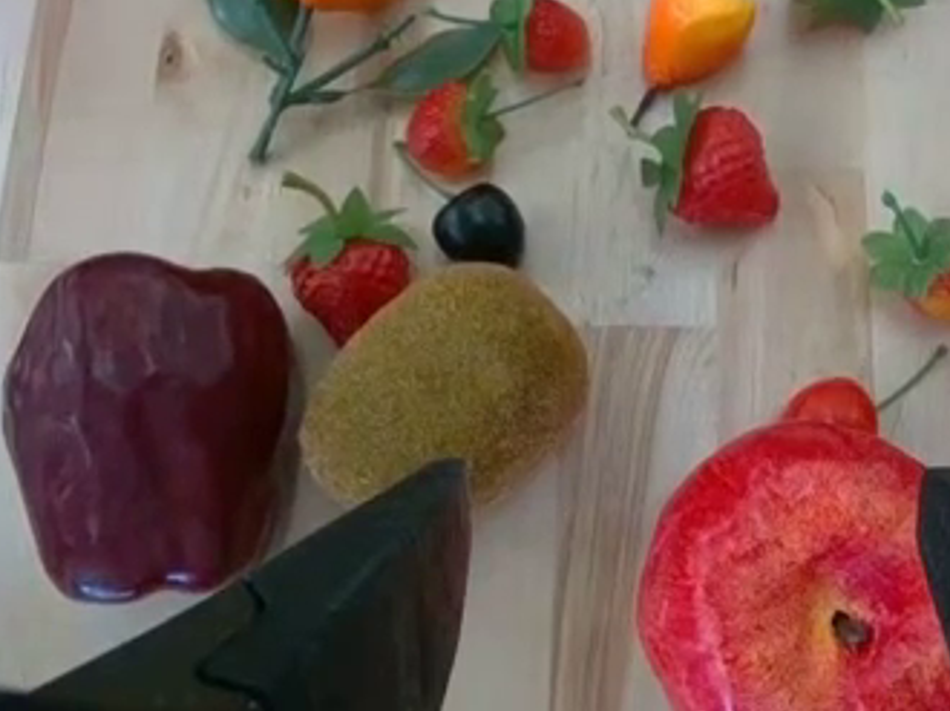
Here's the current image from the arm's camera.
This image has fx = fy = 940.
**A curtain is lowered over the photo from its top edge. Which of the brown kiwi or the dark red apple at (787,614) gets covered first?
a) the dark red apple
b) the brown kiwi**
b

**Suppose the picture were reflected as in a mirror. Where would the brown kiwi sit relative to the gripper, right or left?
a) left
b) right**
b

**Would nudging the dark maroon apple at (148,384) a little to the right in the camera's view make the gap between the dark maroon apple at (148,384) and the gripper larger or smaller?
a) larger
b) smaller**
b

**Which direction would be a mistaken instruction for sliding from the brown kiwi over to the dark red apple at (787,614) in this image, right or left?
a) right
b) left**
b

**If this photo were placed immediately to the right of another photo, would the dark red apple at (787,614) be closer to the join than to this photo's outer edge?
a) no
b) yes**
a

**To guard the dark cherry at (479,231) against a sideways collision with the dark maroon apple at (148,384), on which side of the dark cherry at (479,231) should a bumper go, right or left?
a) right
b) left**
b

